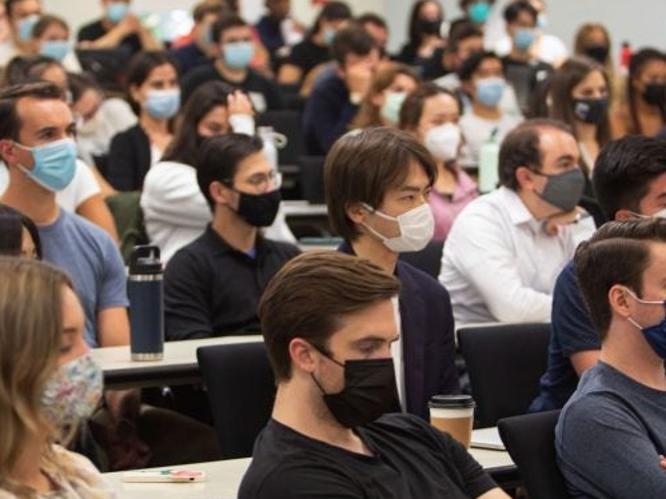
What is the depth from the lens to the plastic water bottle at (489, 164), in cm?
710.2
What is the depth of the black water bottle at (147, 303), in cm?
445.7
